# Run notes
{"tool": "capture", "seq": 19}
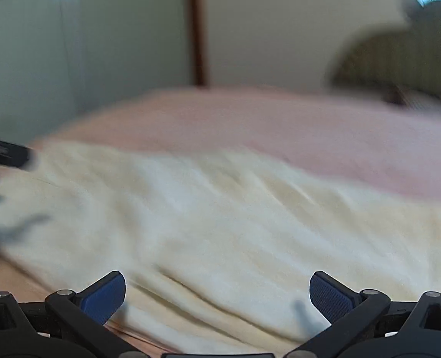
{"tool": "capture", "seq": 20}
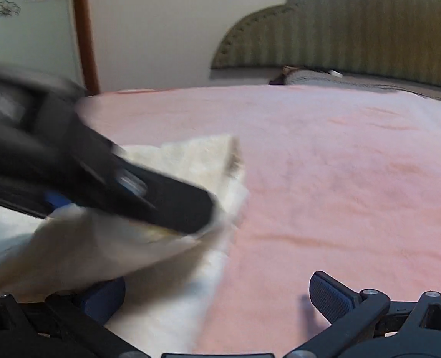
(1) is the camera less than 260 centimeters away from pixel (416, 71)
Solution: Yep.
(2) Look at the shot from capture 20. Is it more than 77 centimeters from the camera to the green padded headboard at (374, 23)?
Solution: Yep.
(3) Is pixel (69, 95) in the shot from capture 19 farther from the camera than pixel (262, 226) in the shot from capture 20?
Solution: Yep.
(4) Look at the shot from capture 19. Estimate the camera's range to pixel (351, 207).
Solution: 22.5 centimeters.
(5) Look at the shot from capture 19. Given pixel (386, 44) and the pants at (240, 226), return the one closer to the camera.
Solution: The pants at (240, 226).
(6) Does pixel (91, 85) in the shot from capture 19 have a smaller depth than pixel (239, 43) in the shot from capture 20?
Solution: Yep.
